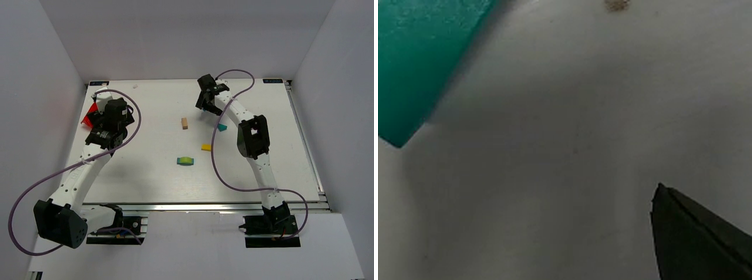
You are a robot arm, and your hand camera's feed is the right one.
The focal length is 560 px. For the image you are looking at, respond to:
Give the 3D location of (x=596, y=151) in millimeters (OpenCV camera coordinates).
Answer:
(9, 3, 169)

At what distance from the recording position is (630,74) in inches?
6.36

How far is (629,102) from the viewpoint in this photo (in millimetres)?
164

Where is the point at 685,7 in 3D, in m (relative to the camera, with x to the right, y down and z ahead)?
(0.033, -0.036, 0.155)

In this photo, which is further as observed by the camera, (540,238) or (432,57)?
(540,238)

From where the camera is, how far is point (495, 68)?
0.533 ft

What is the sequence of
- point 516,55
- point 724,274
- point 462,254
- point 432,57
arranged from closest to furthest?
point 724,274, point 432,57, point 516,55, point 462,254

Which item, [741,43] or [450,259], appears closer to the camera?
[741,43]

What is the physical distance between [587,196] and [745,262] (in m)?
0.081

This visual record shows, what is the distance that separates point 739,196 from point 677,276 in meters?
0.051

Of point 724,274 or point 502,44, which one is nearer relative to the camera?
point 724,274

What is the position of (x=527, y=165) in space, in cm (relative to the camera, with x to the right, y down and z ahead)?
(-1.2, 0.8, 17.1)

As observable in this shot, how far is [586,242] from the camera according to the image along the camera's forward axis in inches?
7.04

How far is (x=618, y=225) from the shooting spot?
17.7 cm

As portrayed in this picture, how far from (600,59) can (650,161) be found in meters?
0.035

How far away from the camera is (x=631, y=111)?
165mm

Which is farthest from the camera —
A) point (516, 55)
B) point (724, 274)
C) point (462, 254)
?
point (462, 254)

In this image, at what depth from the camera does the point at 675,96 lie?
6.41 inches

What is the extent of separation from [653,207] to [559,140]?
35mm

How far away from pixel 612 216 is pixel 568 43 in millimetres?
56

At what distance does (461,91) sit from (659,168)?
0.209ft

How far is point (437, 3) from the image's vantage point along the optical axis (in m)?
0.135

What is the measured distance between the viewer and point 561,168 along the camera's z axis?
17.1cm
